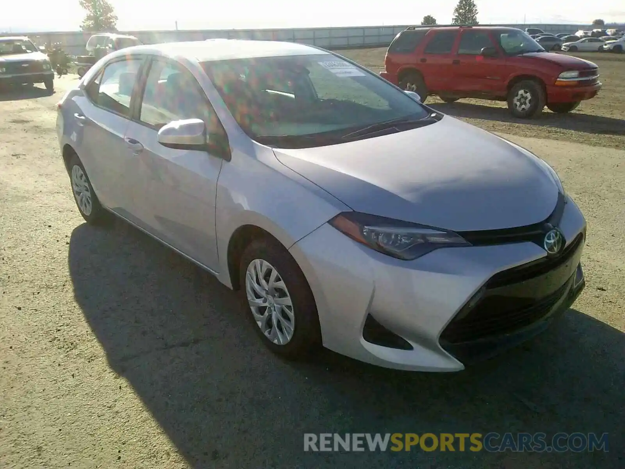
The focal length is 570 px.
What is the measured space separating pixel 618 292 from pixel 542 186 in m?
1.38

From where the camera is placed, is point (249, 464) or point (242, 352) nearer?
point (249, 464)

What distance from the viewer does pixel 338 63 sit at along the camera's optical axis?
173 inches

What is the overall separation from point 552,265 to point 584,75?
9954mm

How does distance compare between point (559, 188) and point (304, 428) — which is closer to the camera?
point (304, 428)

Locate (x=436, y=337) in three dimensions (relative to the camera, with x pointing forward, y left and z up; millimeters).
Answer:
(2594, -562, -468)

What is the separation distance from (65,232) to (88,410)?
9.33ft

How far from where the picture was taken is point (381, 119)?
3832mm

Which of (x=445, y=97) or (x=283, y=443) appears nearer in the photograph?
(x=283, y=443)

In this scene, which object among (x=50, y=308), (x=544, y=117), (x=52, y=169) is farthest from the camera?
(x=544, y=117)

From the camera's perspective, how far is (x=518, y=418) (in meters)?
2.78

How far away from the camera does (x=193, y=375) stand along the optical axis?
3180mm

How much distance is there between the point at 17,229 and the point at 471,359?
4.55 meters

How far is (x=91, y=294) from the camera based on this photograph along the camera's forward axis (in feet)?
13.6

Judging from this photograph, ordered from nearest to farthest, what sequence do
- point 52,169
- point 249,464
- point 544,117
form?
point 249,464 < point 52,169 < point 544,117

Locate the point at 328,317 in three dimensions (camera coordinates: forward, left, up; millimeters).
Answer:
(2828, -80, -413)

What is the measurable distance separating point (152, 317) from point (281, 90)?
174 cm

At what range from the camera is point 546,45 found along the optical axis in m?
44.6

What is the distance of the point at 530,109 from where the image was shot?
449 inches

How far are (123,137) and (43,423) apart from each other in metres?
2.17

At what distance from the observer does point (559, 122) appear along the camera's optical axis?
11.0m

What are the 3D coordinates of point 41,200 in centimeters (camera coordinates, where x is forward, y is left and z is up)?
(634, 301, 38)

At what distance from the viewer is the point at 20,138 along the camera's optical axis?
10.1 metres
